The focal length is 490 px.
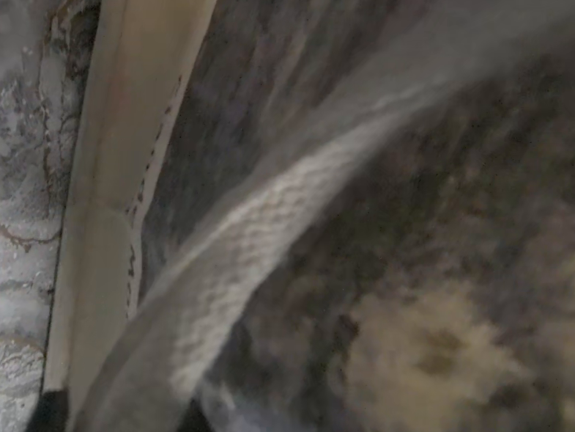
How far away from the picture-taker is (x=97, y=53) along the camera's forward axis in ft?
0.643

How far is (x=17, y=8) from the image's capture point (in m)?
0.163

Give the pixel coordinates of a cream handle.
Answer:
[231,249]

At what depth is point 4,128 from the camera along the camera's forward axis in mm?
166

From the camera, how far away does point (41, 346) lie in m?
0.198

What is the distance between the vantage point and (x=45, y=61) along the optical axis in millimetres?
177

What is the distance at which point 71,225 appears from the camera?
0.201 m
